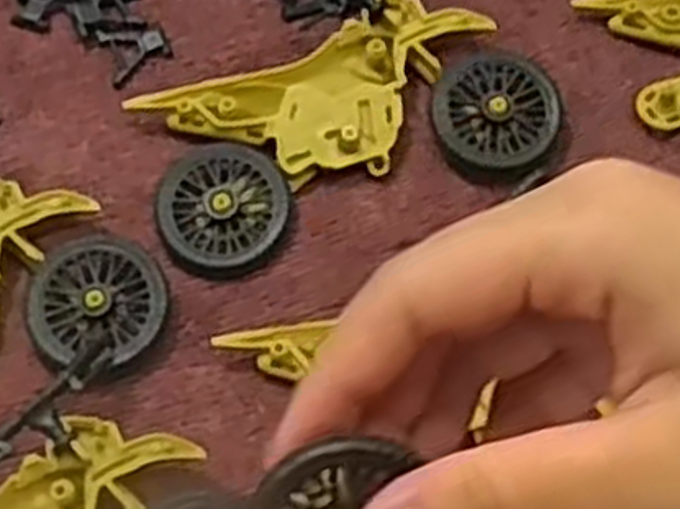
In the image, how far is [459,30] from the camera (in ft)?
1.127

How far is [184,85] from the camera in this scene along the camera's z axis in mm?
337

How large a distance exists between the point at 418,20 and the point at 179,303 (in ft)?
0.359

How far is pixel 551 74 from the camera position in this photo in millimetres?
344

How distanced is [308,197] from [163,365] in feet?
0.205

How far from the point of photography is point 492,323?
20.0cm

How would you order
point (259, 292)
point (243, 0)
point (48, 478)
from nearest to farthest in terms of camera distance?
point (48, 478)
point (259, 292)
point (243, 0)

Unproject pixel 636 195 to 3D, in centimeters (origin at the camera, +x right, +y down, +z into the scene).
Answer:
(4.8, -1.0, 18.9)

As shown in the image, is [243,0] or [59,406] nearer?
[59,406]

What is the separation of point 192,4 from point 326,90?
0.180 feet

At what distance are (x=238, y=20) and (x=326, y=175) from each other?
0.061 m

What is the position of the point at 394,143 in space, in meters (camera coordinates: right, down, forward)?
(0.016, -0.032, 0.333)

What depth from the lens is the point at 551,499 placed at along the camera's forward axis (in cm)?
19.4

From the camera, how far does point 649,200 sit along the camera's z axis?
18.8cm

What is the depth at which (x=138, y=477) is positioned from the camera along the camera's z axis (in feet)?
0.966

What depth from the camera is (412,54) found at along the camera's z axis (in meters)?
0.340

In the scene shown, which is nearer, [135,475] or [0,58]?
[135,475]

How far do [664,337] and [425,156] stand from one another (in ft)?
0.506

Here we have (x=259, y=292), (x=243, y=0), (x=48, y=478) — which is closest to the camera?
(x=48, y=478)

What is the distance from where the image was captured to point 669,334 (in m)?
0.186

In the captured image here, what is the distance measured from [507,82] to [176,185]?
100mm

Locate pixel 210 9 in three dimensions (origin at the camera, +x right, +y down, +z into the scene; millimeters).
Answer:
(-40, -76, 356)
